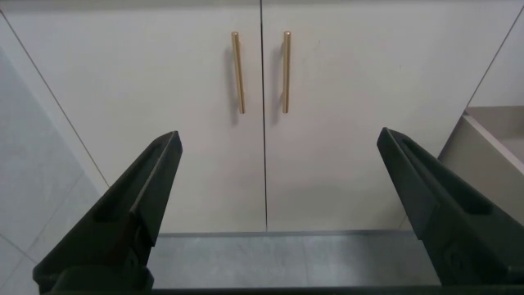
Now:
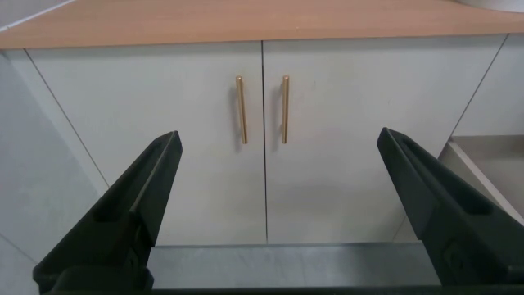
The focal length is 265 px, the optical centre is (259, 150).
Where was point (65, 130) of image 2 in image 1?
[46, 99]
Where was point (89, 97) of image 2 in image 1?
[71, 59]
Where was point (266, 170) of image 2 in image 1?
[266, 146]
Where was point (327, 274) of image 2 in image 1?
[330, 265]
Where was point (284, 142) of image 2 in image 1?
[285, 112]
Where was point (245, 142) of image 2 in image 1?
[242, 112]
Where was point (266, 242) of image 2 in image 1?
[266, 229]
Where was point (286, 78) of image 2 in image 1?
[288, 34]
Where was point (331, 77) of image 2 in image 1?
[337, 35]
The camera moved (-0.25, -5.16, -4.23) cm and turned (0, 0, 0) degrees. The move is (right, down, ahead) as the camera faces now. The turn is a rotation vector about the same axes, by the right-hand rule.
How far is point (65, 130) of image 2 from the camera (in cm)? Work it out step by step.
Match in image 1: (46, 99)
Lens distortion: small
Without the rotation = (46, 99) rotated by (0, 0, 0) degrees = (46, 99)
Parallax in y = 99 - 130 = -31 px
Pixels from centre = 99 - 150 = -51 px
Depth = (focal length * move down - pixels from centre * move ahead) / parallax = (265 * (-5.16) - (-51) * (-4.23)) / (-31) = (-1367.4 - 215.73) / (-31) = -1583.13 / (-31) = 51.1 cm
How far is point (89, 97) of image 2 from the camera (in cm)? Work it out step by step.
Match in image 1: (71, 59)
Lens distortion: small
Without the rotation = (71, 59) rotated by (0, 0, 0) degrees = (71, 59)
Parallax in y = 59 - 97 = -38 px
Pixels from centre = 59 - 150 = -91 px
Depth = (focal length * move down - pixels from centre * move ahead) / parallax = (265 * (-5.16) - (-91) * (-4.23)) / (-38) = (-1367.4 - 384.93) / (-38) = -1752.33 / (-38) = 46.1 cm
